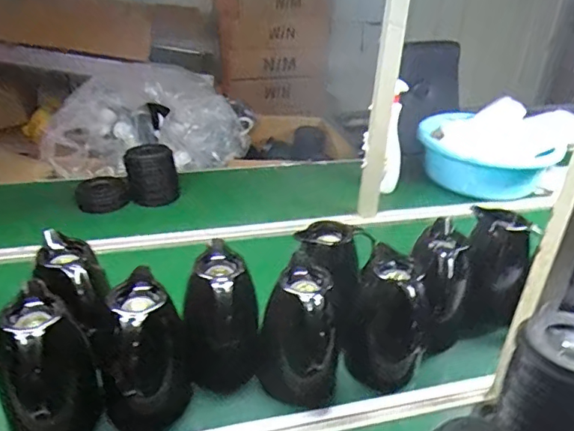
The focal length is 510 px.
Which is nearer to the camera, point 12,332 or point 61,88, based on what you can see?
point 12,332

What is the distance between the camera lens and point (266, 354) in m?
0.816

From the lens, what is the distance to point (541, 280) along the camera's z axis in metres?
0.693

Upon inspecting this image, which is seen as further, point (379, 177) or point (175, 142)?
point (175, 142)

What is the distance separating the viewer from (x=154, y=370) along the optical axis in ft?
2.397

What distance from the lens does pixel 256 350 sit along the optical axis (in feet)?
2.649

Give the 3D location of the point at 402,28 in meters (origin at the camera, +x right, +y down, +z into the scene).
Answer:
(0.239, -0.386, 1.059)

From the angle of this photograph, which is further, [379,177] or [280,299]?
[379,177]

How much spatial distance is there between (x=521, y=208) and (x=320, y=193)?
572 millimetres

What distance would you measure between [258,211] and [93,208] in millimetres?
478

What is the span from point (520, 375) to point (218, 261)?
17.61 inches

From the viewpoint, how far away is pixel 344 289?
35.44 inches

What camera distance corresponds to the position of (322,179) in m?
1.558

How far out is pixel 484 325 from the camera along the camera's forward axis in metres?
0.947

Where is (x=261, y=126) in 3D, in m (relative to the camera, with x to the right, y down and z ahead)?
(-0.105, -0.368, 2.120)

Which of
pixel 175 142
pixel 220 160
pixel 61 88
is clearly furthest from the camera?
pixel 61 88

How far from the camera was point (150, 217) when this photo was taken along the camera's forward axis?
1361mm

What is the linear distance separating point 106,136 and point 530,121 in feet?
4.846

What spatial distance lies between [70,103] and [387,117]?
128.3 cm

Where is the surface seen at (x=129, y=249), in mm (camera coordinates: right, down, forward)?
(-349, 74, 1133)

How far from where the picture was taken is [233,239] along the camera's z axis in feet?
4.019

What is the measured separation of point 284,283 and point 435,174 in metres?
0.902

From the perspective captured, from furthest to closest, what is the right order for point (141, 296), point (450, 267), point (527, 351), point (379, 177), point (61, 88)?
point (61, 88) > point (379, 177) > point (450, 267) > point (141, 296) > point (527, 351)
